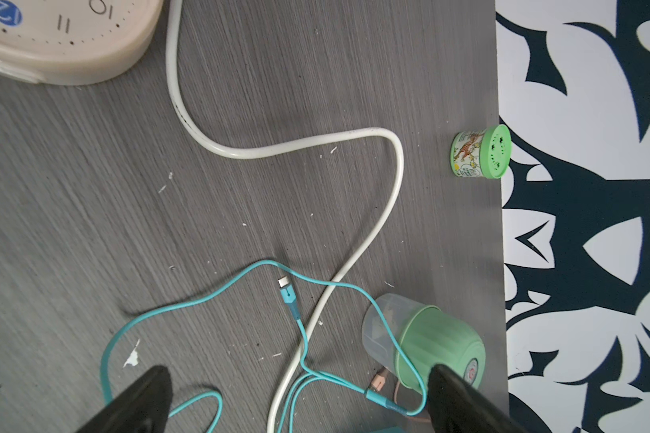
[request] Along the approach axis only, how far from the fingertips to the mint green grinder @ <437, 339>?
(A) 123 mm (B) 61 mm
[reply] A
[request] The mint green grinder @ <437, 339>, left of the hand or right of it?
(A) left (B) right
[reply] B
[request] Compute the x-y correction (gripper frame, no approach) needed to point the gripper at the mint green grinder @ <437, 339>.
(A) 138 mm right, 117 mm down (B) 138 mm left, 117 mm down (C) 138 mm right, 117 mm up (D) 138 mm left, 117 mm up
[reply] A
